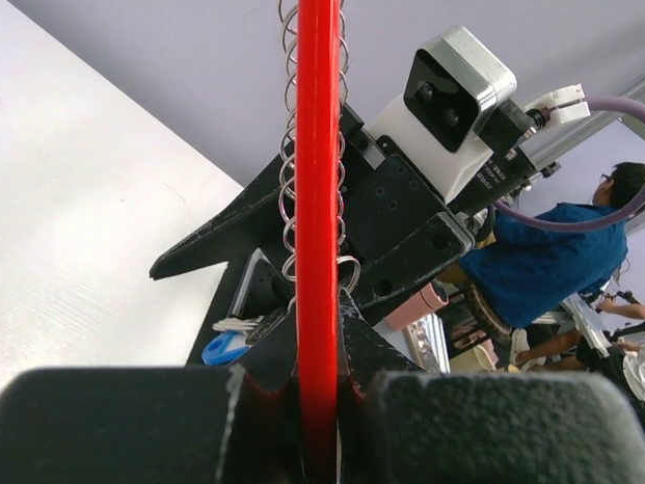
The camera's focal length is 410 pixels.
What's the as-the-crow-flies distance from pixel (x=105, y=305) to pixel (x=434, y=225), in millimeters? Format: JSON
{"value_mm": 433}
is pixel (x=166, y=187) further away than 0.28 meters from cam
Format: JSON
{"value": true}
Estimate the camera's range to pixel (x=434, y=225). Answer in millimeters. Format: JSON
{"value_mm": 193}
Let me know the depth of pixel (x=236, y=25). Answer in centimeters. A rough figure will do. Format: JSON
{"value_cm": 67}
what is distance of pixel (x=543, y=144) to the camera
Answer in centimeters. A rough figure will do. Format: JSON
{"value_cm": 78}
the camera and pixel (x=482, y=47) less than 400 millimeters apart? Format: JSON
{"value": true}
